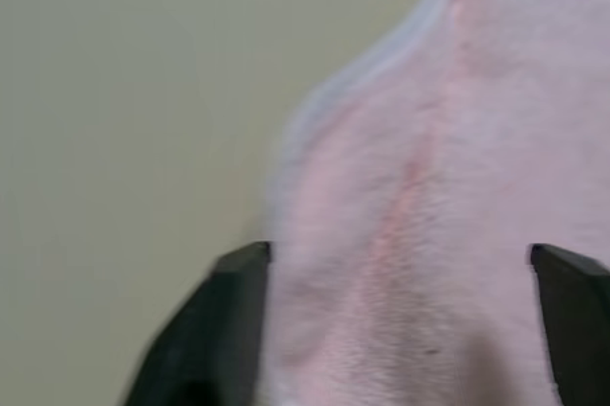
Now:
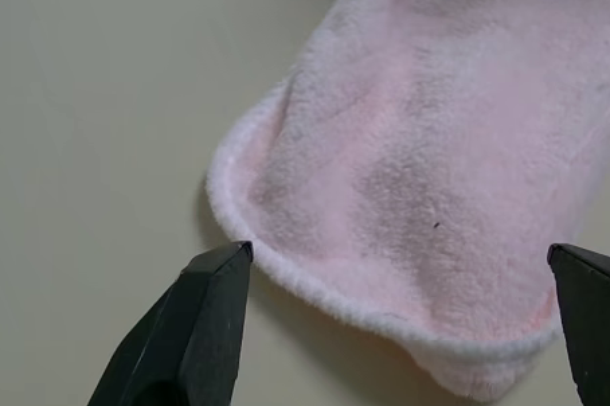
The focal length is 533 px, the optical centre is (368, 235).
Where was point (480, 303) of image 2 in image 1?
hidden
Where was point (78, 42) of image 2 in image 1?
[150, 40]
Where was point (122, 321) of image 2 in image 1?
hidden
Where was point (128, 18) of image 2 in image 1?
[197, 13]
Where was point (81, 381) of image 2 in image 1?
hidden
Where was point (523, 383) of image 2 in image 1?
out of view
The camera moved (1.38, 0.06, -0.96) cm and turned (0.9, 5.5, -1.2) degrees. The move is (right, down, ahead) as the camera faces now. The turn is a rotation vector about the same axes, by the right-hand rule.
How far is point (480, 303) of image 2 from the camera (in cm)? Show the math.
Same point in image 1: hidden, so can't triangulate
Depth by eye ≈ 18.2 cm
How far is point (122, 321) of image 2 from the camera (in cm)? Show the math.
Same point in image 1: hidden, so can't triangulate
Depth by eye ≈ 19.2 cm
